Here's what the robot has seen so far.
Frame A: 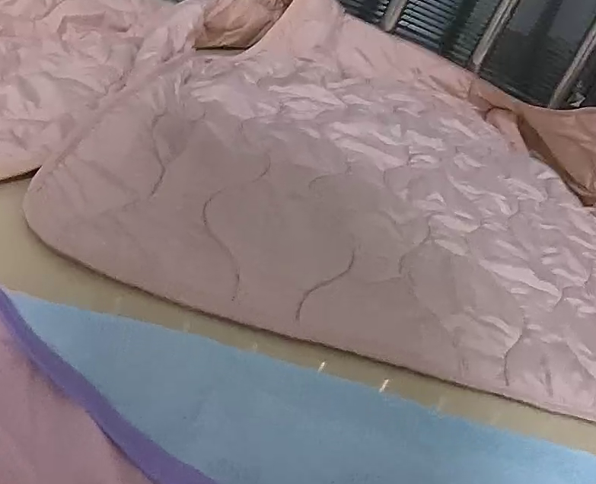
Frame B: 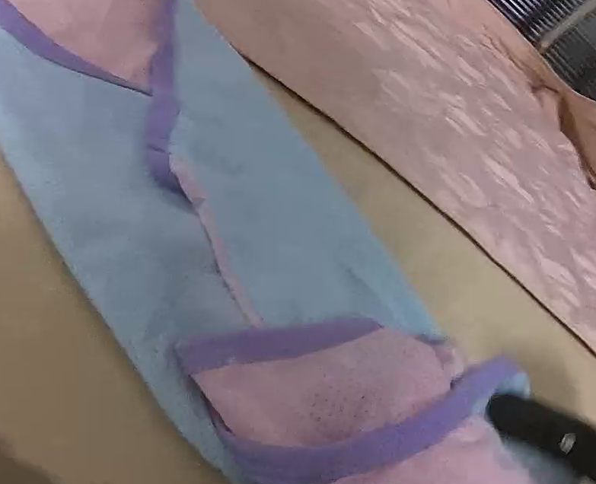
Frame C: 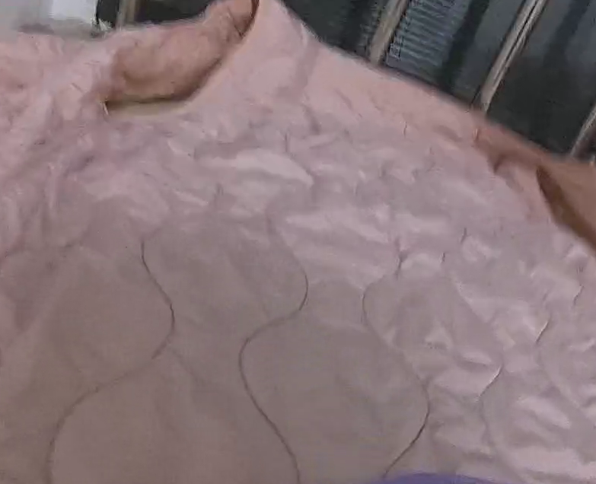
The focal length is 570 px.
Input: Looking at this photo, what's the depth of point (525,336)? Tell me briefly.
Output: Around 0.328 meters.
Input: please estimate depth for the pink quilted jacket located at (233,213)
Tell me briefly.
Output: About 0.328 meters.
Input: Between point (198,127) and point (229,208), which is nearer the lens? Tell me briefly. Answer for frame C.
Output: Should be point (229,208).
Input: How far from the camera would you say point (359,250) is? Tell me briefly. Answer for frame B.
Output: About 0.248 meters.
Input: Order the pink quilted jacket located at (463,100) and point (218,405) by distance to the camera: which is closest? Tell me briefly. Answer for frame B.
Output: Point (218,405) is closest.
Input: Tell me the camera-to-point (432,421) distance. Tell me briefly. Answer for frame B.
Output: 0.194 meters, roughly.
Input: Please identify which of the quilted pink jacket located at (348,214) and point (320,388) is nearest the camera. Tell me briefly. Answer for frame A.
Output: Point (320,388) is nearer the lens.
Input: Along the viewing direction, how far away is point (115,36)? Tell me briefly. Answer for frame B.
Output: Roughly 0.251 meters from the viewpoint.
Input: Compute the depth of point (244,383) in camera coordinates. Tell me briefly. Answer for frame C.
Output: I'd say 0.219 meters.
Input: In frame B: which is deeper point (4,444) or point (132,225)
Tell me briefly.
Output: Point (132,225), it's more distant.
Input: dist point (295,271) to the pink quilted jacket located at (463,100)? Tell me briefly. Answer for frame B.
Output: About 0.363 meters.
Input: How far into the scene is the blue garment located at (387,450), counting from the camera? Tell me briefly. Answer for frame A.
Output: It's 0.221 meters away.
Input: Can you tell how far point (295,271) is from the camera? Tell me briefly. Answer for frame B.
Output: 0.216 meters or so.
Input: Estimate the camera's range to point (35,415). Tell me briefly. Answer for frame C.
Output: Point (35,415) sits about 0.173 meters away.
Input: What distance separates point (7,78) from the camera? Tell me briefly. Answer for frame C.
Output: 0.381 meters, roughly.
